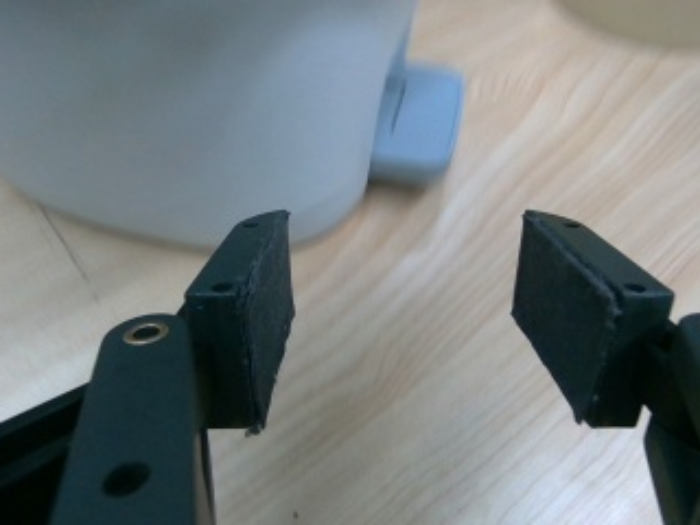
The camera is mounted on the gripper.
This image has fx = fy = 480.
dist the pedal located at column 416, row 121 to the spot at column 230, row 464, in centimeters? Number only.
15.6

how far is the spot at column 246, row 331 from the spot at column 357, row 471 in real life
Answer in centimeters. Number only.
10.0

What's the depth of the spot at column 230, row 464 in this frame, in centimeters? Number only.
15.8

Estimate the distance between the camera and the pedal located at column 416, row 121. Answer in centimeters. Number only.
21.1

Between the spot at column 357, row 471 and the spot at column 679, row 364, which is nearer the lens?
spot at column 679, row 364

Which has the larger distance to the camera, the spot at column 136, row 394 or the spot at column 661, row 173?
spot at column 661, row 173

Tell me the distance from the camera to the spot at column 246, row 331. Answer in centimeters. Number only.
7.8

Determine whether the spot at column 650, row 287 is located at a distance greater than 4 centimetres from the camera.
Yes.

